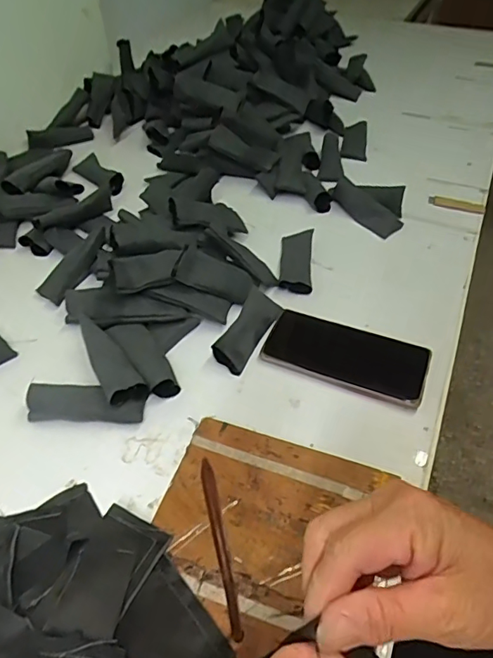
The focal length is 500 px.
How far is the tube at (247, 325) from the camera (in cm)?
52.7
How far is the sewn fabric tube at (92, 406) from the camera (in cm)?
46.1
